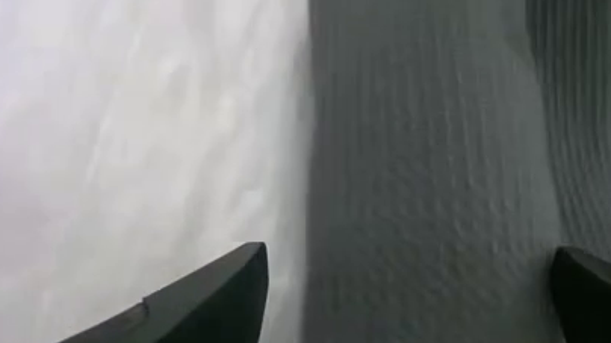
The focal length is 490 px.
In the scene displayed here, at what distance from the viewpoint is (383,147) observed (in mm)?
125

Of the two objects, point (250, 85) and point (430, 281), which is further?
point (250, 85)

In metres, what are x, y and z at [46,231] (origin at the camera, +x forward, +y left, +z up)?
(0.152, 0.075, -0.018)

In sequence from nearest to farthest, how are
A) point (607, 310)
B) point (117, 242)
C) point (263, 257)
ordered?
point (607, 310) < point (263, 257) < point (117, 242)

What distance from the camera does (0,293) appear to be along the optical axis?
5.77 inches

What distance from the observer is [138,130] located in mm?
163

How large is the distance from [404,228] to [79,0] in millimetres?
136

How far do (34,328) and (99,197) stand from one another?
4.0 centimetres

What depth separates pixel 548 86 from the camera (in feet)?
0.544

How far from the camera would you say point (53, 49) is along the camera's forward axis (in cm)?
16.9

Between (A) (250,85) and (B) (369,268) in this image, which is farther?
(A) (250,85)

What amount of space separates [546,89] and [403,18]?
2.76 inches

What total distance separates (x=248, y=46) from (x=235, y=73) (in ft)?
0.039

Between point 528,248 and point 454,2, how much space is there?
0.224 ft

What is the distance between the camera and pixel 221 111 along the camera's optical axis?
0.167 m

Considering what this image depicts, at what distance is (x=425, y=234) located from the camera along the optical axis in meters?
0.115

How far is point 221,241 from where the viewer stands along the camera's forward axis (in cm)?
15.3

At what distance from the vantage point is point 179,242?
6.03 inches

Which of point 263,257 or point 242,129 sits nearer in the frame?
point 263,257

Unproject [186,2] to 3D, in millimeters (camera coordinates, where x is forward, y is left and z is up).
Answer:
(179, 41, 60)

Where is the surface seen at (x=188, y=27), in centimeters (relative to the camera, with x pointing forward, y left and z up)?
(17.6, 4.0, 5.0)

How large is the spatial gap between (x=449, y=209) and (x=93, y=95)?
11.9cm

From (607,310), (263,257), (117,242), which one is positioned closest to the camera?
(607,310)
